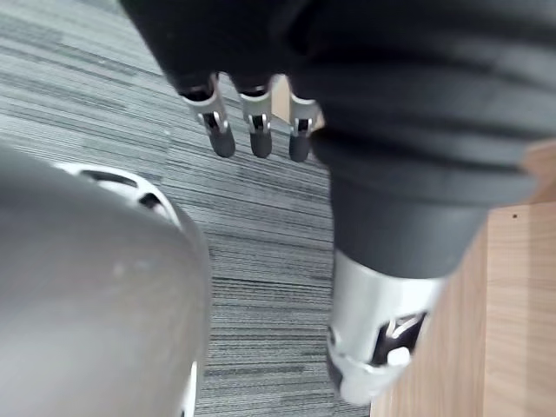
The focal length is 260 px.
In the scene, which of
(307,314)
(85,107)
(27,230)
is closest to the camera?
(27,230)

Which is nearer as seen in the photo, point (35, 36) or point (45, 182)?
point (45, 182)

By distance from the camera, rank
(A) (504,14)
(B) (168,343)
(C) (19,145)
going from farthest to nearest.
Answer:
1. (C) (19,145)
2. (B) (168,343)
3. (A) (504,14)

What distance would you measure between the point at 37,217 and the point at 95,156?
0.543m

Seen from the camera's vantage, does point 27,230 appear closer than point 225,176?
Yes

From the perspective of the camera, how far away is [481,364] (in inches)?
28.95

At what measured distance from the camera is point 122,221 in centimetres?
9.0

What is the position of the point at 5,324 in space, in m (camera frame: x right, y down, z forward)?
(-0.060, 0.024, 0.055)

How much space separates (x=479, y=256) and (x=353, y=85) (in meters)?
0.918

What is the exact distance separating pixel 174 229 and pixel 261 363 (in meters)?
0.557

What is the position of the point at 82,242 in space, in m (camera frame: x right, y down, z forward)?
(-0.056, 0.008, 0.072)

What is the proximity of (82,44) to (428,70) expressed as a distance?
70.8 cm

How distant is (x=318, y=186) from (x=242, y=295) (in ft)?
1.071

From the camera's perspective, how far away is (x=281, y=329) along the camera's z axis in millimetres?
605

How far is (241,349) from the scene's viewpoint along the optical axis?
566mm

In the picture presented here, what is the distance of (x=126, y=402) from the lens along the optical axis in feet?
0.263

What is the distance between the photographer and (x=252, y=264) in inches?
23.35

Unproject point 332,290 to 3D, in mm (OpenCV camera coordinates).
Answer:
(15, 23, 81)

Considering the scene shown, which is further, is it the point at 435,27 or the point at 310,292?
the point at 310,292

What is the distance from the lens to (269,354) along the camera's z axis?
0.589 meters

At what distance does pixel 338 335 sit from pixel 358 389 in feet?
0.092

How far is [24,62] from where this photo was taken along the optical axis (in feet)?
1.555

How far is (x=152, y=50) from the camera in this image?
0.065 m
